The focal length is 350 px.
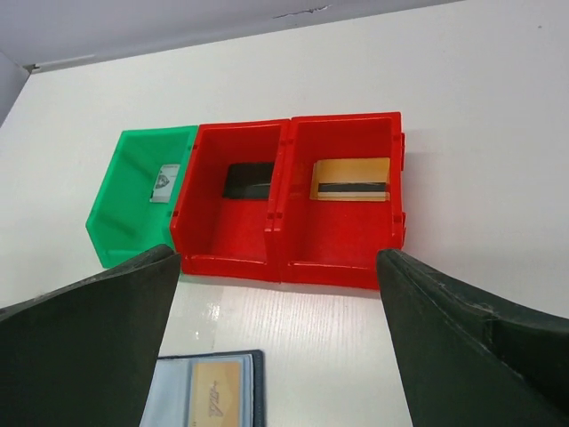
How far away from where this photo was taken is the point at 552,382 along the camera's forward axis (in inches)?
2.16

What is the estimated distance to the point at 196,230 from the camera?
0.40m

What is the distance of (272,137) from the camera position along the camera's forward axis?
409 millimetres

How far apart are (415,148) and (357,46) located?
0.653 ft

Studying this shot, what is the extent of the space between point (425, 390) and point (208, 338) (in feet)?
1.07

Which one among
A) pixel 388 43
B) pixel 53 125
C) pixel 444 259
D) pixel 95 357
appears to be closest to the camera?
pixel 95 357

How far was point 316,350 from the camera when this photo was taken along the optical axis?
357 mm

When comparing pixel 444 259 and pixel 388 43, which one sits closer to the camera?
pixel 444 259

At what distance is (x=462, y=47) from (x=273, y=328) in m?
0.44

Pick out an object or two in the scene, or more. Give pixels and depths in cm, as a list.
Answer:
- card holder (178,391): 36.3 cm
- green tray (124,222): 45.3 cm

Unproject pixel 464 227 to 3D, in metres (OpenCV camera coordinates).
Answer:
(0.195, 0.013, 0.369)

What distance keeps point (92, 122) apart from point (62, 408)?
24.87 inches

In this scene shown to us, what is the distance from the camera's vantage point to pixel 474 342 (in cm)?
7.5

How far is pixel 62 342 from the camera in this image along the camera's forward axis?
7.2 cm

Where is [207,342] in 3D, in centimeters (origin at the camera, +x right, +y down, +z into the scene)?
(-8.3, 14.3, 38.8)

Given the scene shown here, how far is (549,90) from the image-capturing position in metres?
0.41

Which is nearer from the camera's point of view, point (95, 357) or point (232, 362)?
point (95, 357)

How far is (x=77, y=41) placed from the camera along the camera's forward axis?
70.4 cm
